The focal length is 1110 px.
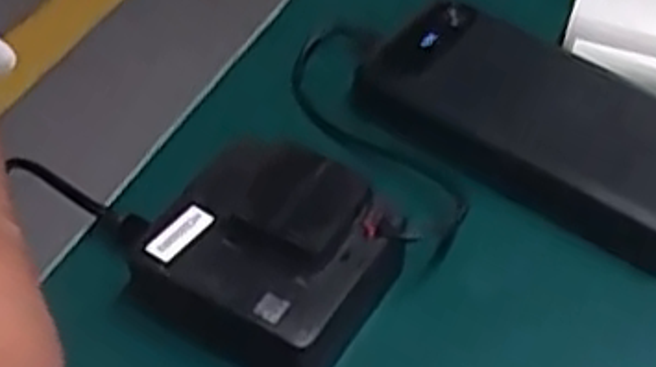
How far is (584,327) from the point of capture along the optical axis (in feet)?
1.33

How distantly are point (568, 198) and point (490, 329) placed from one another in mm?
64

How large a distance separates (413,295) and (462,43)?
0.420 feet

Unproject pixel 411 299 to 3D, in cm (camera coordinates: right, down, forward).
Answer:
(3.1, 4.3, 41.2)

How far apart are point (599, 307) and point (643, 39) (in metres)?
0.13

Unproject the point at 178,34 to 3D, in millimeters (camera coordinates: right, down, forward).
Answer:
(-257, -257, 1926)

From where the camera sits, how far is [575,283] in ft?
1.37

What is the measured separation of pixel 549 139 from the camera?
444 millimetres

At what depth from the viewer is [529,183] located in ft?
1.44

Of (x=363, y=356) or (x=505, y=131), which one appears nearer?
(x=363, y=356)

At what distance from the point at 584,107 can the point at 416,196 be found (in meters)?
0.08

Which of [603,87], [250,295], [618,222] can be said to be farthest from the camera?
[603,87]

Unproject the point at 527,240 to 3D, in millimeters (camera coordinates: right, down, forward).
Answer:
(78, 22, 433)

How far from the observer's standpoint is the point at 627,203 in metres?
0.42

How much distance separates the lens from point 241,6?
187.9 centimetres

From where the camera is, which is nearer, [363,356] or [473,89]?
[363,356]

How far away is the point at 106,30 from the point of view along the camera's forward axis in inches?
76.34

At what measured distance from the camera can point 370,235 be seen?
1.307 feet

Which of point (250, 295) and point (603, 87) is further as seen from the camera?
point (603, 87)

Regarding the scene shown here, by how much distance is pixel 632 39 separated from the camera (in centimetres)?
47.6

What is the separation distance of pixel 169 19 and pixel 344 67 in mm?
1473

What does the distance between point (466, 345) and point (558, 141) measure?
98 millimetres

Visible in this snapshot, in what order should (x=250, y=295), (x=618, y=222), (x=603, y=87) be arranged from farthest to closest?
(x=603, y=87), (x=618, y=222), (x=250, y=295)
